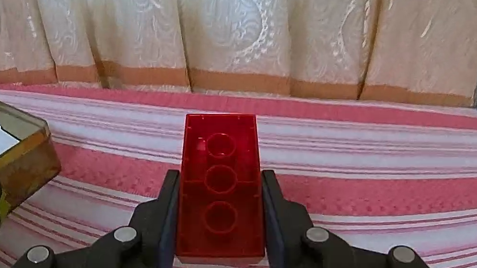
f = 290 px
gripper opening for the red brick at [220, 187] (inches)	1.2
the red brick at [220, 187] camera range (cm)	10.9
